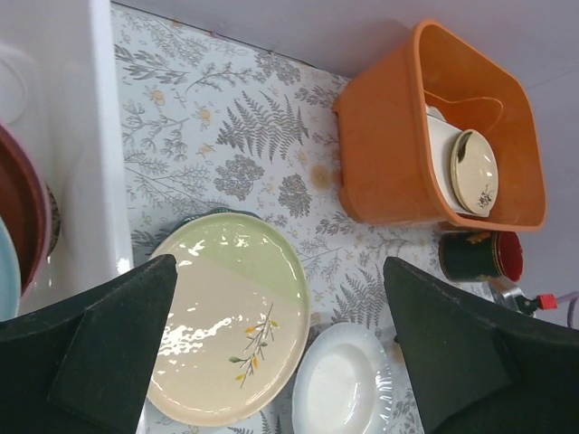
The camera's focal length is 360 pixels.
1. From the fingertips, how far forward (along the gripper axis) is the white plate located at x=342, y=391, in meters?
0.052 m more.
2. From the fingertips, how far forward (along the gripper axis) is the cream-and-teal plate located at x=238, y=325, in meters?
0.069 m more.
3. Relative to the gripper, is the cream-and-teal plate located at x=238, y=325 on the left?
Yep.
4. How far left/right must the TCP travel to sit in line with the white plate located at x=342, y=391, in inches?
From here, 3.4 in to the right.
